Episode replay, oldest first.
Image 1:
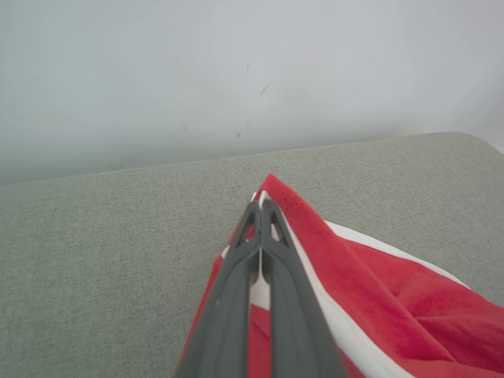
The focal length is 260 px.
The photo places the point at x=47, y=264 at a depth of 198 mm.
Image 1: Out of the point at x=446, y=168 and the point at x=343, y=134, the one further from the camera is the point at x=343, y=134.
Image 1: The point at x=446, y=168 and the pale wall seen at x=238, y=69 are 308 mm apart.
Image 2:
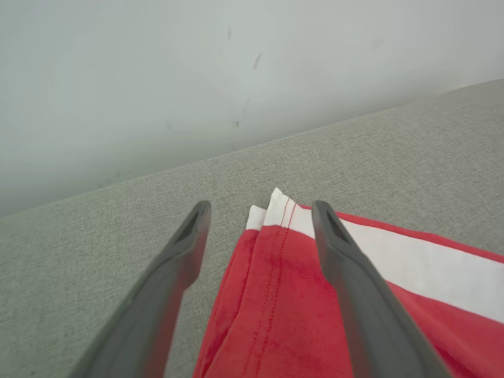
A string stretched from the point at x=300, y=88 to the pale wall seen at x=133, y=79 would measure 204 mm.
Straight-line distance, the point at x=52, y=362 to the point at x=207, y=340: 82 mm.
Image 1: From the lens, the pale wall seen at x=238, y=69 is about 335 mm away.
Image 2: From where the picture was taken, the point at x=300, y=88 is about 342 mm away.
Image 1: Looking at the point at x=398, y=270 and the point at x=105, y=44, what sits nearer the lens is the point at x=398, y=270.
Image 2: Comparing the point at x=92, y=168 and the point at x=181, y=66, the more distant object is the point at x=92, y=168.
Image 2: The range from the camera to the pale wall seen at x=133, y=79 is 256 mm.
